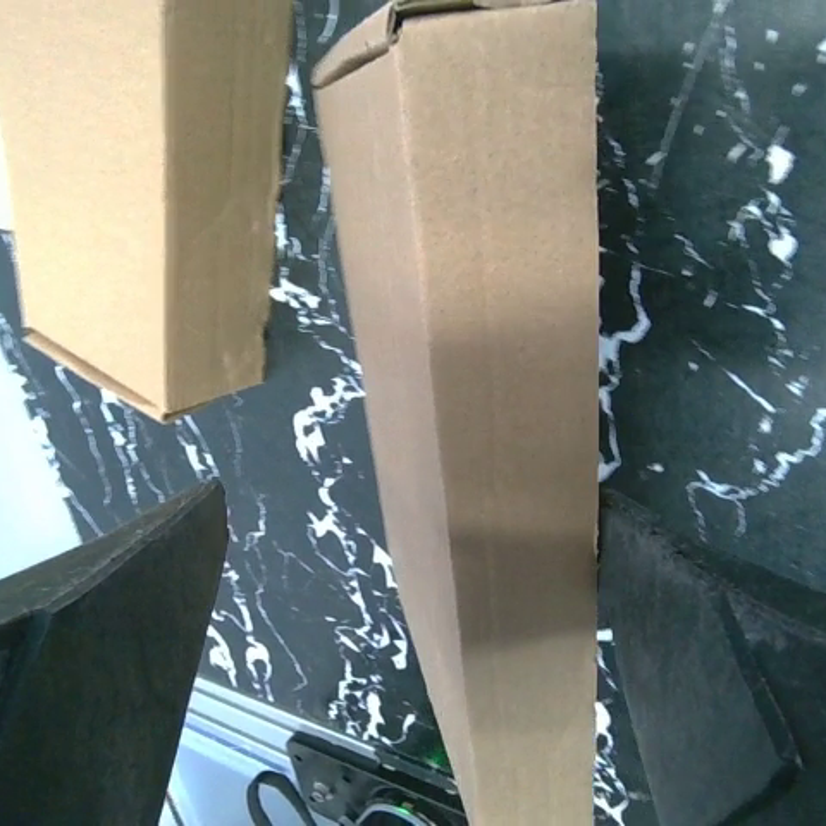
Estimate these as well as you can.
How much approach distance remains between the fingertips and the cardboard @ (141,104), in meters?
Approx. 0.131 m.

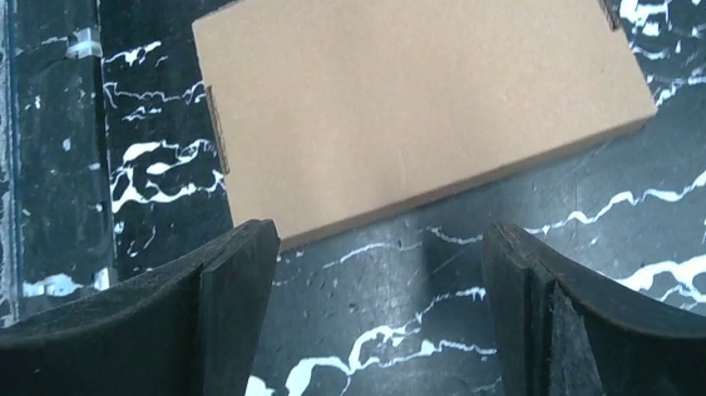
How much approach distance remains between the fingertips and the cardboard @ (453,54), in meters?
Approx. 0.107 m.

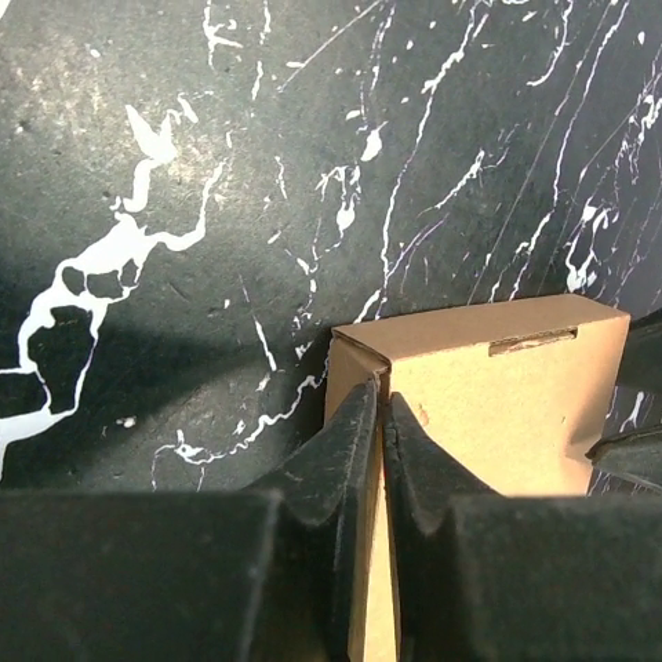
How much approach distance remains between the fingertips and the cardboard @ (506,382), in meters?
Approx. 0.024 m.

